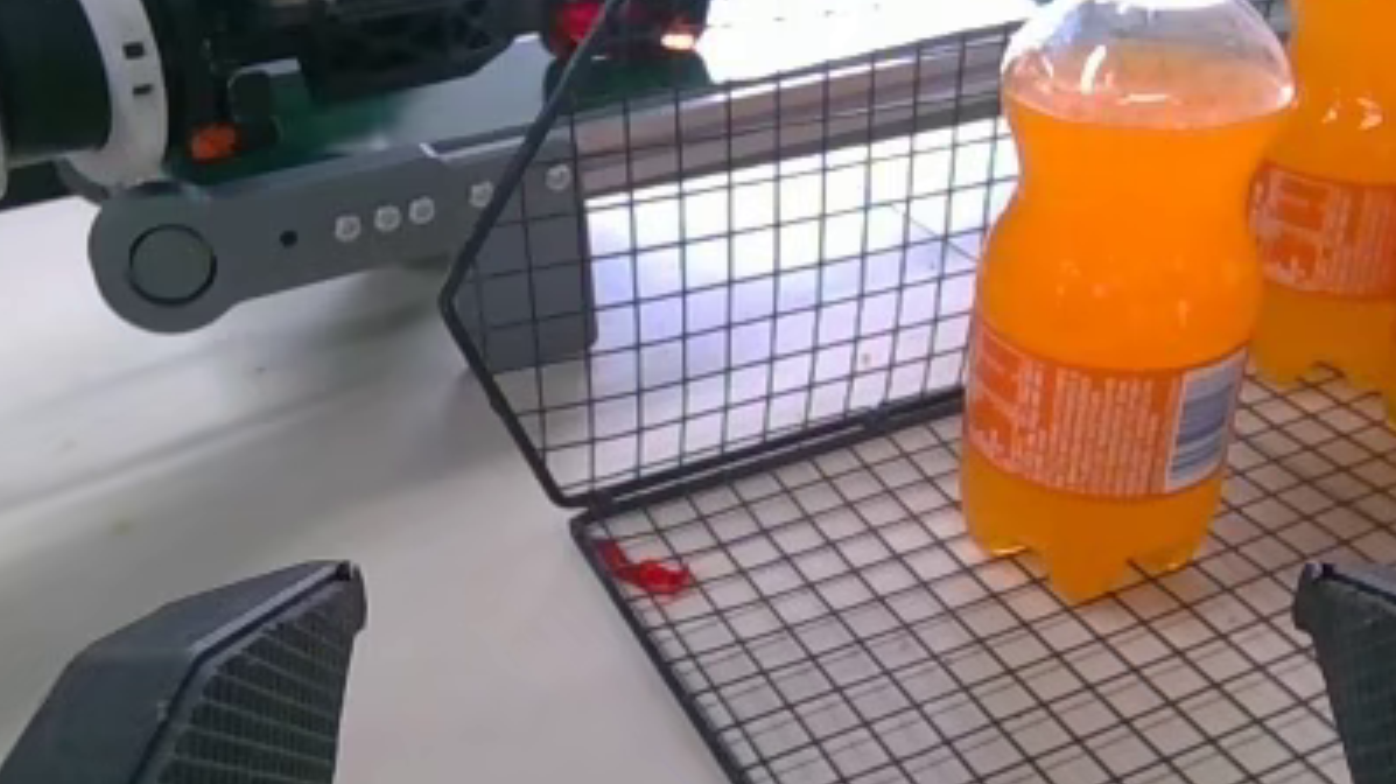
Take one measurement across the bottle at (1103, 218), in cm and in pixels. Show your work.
Real size ≈ 5.0 cm
Opposite edges: (1007, 208), (1251, 235)
Apparent size = √((1251 − 1007)² + (235 − 208)²) = 245 px
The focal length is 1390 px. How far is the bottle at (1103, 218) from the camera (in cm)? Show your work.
Distance from the camera = focal length × real size / apparent size = 1390 × 5.0 / 245 = 28.4 cm
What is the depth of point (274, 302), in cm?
48.7
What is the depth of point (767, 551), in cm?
35.9
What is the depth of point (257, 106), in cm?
35.8
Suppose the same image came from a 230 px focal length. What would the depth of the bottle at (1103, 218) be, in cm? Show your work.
Distance from the camera = focal length × real size / apparent size = 230 × 5.0 / 245 = 4.7 cm
